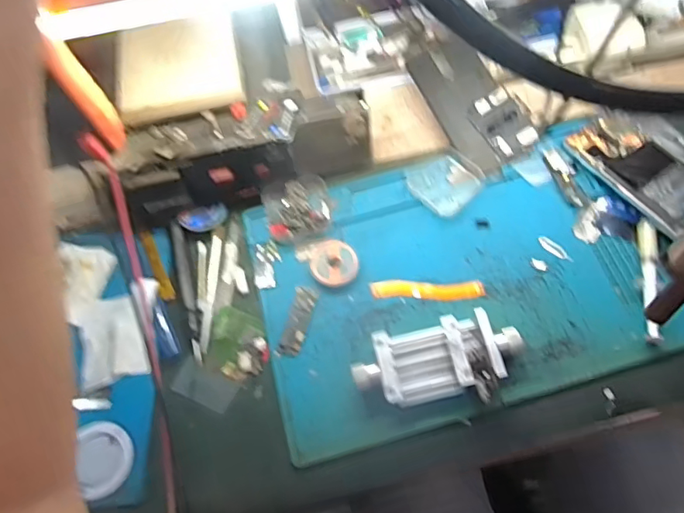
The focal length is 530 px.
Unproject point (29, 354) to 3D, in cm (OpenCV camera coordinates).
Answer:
(-14.2, 4.5, 25.5)

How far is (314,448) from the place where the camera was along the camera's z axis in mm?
432

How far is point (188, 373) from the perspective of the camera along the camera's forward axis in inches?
18.75

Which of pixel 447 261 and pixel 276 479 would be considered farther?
pixel 447 261

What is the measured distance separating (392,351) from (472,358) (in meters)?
0.06

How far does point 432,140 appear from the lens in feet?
1.85

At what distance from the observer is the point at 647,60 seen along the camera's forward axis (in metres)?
0.54

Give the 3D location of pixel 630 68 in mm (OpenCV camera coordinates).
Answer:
(321, -209, 567)

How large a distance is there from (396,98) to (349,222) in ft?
0.55

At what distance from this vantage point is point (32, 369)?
0.843 ft

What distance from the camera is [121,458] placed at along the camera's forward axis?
0.45 metres

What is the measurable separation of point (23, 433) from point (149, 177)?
27.8cm

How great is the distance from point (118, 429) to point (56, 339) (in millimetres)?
219

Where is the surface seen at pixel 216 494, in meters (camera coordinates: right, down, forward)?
(-0.098, 0.190, 0.435)

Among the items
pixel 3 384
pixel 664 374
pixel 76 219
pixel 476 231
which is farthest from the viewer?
pixel 76 219

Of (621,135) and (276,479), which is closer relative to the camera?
(276,479)

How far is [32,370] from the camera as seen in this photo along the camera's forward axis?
25.7 centimetres

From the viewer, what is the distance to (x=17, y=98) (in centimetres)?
23.9

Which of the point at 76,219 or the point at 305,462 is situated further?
the point at 76,219

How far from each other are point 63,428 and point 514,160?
443mm

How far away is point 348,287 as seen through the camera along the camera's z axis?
49.1 centimetres

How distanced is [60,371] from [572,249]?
413mm

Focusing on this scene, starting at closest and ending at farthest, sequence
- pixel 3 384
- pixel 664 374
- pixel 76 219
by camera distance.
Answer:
pixel 3 384 < pixel 664 374 < pixel 76 219
